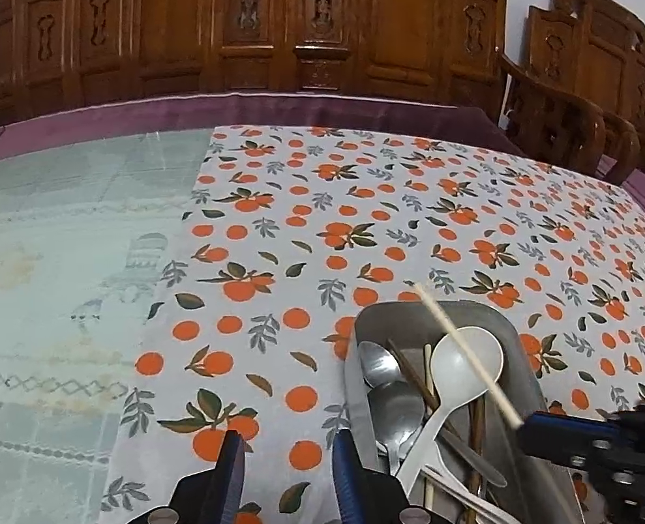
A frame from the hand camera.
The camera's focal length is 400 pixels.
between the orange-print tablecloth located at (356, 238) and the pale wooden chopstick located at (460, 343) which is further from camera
The orange-print tablecloth.
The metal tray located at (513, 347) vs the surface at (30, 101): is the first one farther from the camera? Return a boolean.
False
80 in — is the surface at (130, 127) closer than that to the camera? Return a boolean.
True
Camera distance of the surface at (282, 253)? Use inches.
Approximately 15.2 in.
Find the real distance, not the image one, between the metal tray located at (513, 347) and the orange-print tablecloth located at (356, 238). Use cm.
Approximately 20.0 cm.
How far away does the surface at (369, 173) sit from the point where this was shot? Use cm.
Approximately 53.1 cm.
